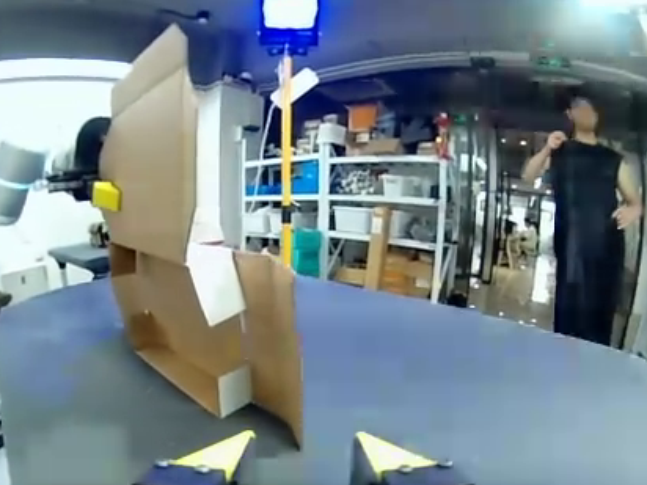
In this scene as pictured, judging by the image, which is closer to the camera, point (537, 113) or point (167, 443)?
point (167, 443)

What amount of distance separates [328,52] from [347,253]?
220.0cm

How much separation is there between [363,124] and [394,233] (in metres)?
1.048

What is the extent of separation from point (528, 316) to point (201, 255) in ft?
12.186

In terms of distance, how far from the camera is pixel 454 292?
9.188 ft

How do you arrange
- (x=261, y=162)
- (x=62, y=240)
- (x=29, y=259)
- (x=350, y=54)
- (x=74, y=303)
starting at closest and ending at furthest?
(x=74, y=303) → (x=29, y=259) → (x=62, y=240) → (x=350, y=54) → (x=261, y=162)

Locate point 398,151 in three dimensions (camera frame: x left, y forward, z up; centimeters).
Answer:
(-62.7, 267.2, 78.5)

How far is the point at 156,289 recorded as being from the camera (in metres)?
0.342

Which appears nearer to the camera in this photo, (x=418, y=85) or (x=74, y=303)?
(x=74, y=303)

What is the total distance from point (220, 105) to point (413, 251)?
273.2 cm

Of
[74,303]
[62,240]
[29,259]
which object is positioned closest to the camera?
[74,303]

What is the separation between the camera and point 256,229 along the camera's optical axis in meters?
3.765

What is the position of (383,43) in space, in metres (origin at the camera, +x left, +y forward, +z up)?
(-0.615, 2.810, 2.015)

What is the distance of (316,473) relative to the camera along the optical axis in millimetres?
182

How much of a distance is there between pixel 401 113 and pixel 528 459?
2.876m

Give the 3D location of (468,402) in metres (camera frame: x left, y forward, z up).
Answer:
(-0.147, 0.273, -0.149)

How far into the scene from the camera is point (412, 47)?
2.784m

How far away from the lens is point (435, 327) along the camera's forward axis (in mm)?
493

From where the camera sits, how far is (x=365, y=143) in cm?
288.7

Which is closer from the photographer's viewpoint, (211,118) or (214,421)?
(214,421)

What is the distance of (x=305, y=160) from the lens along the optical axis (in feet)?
10.844

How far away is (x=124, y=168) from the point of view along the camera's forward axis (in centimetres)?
26.8

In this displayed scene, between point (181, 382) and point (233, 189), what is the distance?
376.3 centimetres
